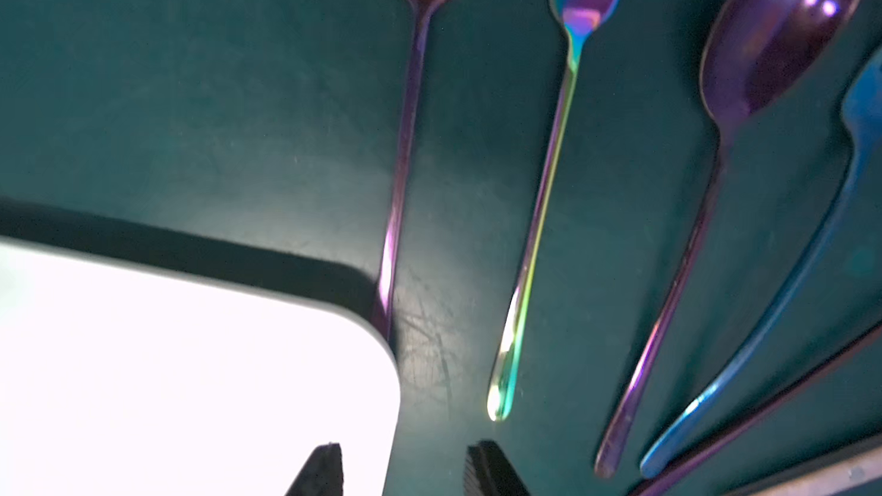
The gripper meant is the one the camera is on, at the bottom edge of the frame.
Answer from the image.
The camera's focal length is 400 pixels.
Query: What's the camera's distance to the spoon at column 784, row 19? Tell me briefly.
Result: Approximately 122 millimeters.
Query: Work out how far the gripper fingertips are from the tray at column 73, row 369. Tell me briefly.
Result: It's 174 millimeters.
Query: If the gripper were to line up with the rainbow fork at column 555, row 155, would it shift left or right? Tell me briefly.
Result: Confirmed: right.
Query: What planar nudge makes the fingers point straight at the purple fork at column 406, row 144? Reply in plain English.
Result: 1 millimeter to the left and 56 millimeters up to line up with the purple fork at column 406, row 144.
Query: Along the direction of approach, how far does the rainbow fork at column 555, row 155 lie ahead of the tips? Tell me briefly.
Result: 89 millimeters from the fingertips.
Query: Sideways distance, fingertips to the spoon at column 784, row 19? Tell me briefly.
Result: About 114 millimeters to the right, I think.
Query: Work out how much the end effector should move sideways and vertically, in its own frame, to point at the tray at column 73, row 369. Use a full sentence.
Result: The gripper should go 151 millimeters to the left and 36 millimeters down.
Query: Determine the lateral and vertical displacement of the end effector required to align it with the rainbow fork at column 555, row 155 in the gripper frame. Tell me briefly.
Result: It's 55 millimeters to the right and 52 millimeters up.
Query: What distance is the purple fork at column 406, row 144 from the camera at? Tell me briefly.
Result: 151 millimeters or so.
